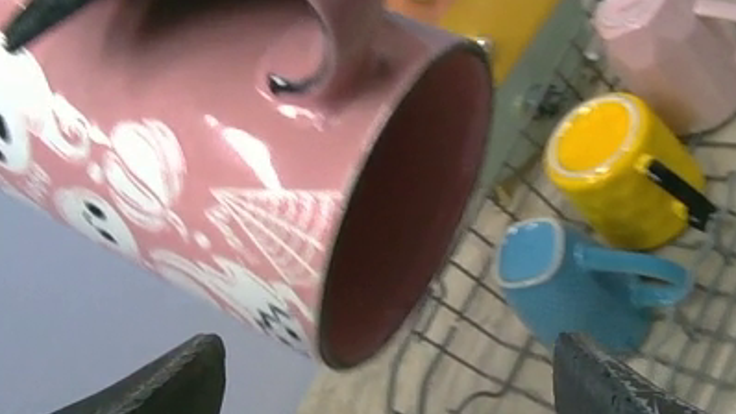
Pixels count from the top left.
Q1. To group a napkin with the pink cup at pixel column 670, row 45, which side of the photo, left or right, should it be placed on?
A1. right

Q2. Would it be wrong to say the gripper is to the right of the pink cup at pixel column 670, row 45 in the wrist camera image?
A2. yes

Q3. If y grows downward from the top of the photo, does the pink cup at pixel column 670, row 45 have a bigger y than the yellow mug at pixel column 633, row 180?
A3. no

